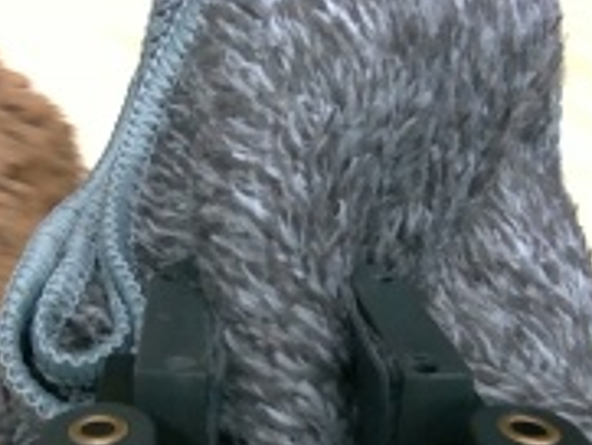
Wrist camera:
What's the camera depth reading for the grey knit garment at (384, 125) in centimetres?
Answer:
9.4
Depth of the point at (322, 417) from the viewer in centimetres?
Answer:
8.4
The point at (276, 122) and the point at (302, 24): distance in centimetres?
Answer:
1.3
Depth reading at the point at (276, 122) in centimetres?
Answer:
8.8
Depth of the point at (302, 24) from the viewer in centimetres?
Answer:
9.2
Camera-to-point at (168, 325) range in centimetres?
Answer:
8.0
